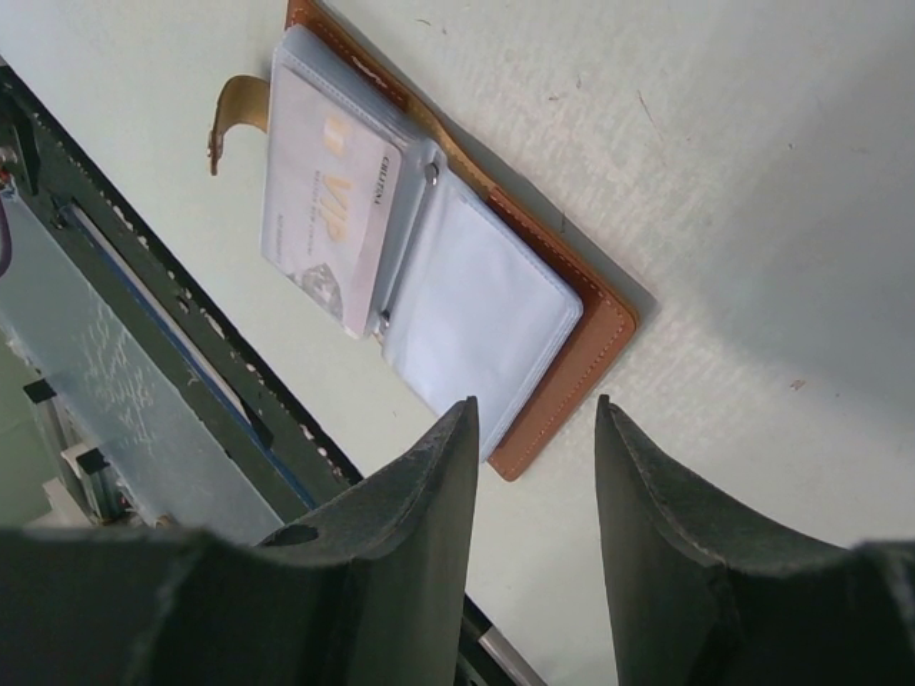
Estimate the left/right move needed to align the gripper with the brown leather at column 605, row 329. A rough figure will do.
2 cm right.
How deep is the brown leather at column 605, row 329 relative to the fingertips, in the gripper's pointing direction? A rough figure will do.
Approx. 3 cm.
